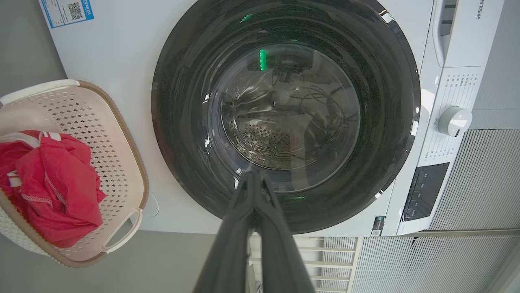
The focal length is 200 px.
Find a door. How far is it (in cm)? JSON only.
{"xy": [284, 114], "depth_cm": 36.7}
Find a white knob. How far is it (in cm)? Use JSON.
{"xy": [454, 120], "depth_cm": 31.5}
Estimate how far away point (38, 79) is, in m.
0.33
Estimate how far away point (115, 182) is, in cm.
41.3
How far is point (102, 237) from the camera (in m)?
0.35
